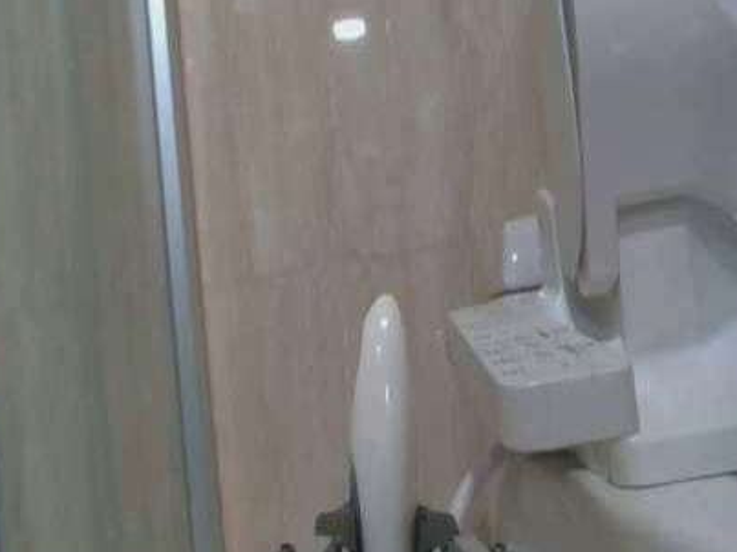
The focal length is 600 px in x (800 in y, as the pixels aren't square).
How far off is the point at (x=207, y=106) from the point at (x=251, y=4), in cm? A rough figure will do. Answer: ~13 centimeters
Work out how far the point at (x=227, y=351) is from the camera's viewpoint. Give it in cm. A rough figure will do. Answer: ~81 centimeters
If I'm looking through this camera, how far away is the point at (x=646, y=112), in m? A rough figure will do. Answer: ~0.44 meters
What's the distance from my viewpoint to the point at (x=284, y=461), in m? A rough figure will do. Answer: ~0.78 meters
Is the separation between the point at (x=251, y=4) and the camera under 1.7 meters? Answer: Yes
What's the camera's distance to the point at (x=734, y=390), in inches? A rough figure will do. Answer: ~16 inches
